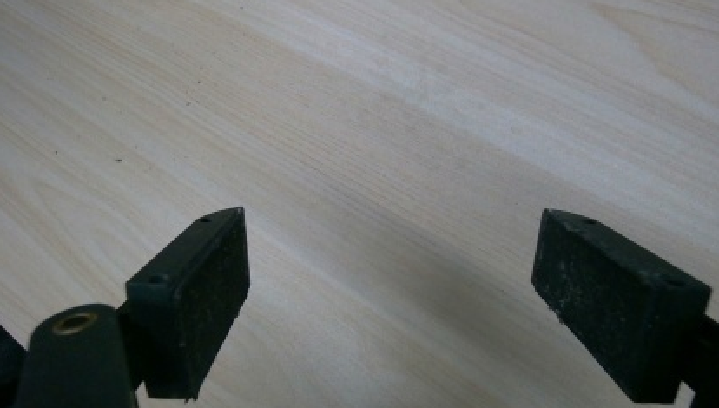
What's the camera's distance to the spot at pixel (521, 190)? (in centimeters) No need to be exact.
14cm
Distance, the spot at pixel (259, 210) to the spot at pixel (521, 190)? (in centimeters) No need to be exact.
11cm
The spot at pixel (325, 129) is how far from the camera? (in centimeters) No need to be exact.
17cm
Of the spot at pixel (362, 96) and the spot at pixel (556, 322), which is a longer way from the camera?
The spot at pixel (362, 96)
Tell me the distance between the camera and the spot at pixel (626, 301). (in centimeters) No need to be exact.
7cm
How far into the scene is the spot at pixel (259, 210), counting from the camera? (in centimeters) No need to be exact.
17cm
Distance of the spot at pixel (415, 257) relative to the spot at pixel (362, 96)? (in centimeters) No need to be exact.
7cm
